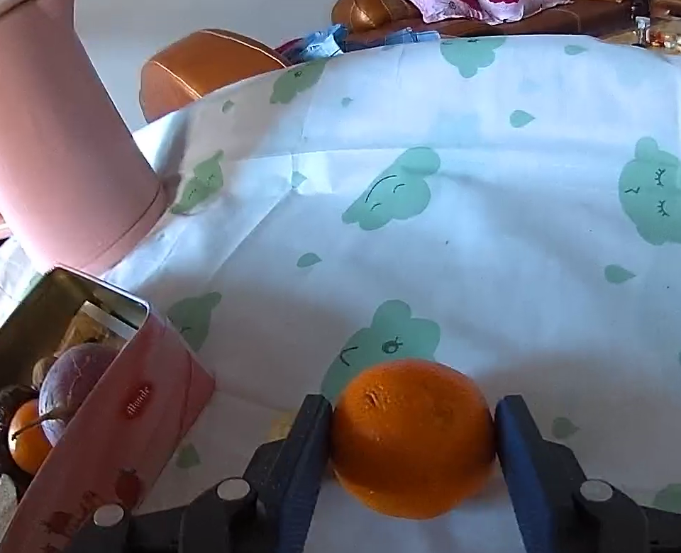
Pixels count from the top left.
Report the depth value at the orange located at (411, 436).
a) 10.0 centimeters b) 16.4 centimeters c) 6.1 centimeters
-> a)
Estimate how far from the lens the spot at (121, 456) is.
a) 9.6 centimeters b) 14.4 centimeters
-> b)
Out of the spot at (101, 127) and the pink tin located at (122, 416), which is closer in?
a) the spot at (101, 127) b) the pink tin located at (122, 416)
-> b)
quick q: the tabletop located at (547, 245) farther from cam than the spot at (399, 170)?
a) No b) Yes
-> a)
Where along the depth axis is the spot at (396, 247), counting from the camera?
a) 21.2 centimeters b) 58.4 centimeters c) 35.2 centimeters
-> a)
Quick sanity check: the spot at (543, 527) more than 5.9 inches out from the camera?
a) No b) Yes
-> a)
